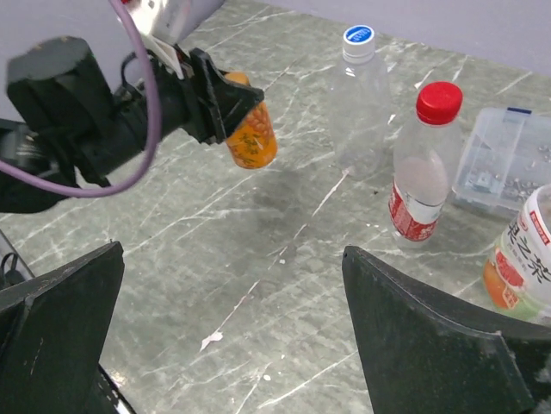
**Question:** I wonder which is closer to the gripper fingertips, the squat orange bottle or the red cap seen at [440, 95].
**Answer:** red cap

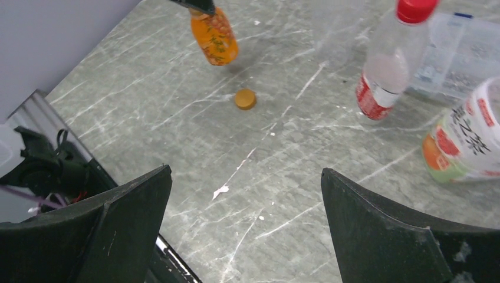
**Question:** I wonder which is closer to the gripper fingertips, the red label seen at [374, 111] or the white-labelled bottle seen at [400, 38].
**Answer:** white-labelled bottle

